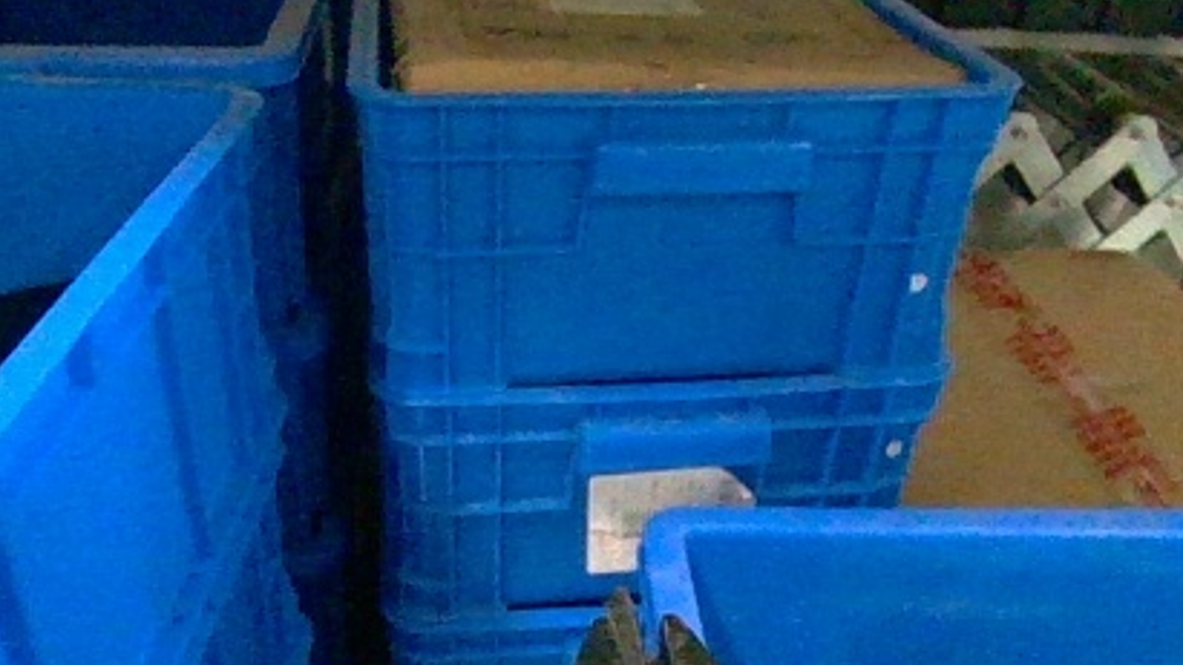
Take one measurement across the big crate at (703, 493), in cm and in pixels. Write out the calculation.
Physical size ≈ 29.6 cm
Edges: (386, 507), (903, 485)
Apparent size = √((903 − 386)² + (507 − 485)²) = 517 px
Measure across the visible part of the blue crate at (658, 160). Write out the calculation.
Physical size ≈ 30.2 cm
Edges: (363, 159), (979, 163)
Apparent size = √((979 − 363)² + (163 − 159)²) = 616 px
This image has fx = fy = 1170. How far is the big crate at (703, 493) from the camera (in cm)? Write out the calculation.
Depth = focal length × physical size ÷ apparent size = 1170 × 29.6 ÷ 517 = 67.0 cm
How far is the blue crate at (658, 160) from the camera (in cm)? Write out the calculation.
Depth = focal length × physical size ÷ apparent size = 1170 × 30.2 ÷ 616 = 57.4 cm
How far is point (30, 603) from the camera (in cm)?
32.2
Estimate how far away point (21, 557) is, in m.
0.317
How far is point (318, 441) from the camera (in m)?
0.675
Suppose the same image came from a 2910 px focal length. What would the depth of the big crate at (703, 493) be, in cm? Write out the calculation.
Depth = focal length × physical size ÷ apparent size = 2910 × 29.6 ÷ 517 = 166.6 cm
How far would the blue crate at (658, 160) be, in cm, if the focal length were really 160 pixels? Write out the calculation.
Depth = focal length × physical size ÷ apparent size = 160 × 30.2 ÷ 616 = 7.8 cm
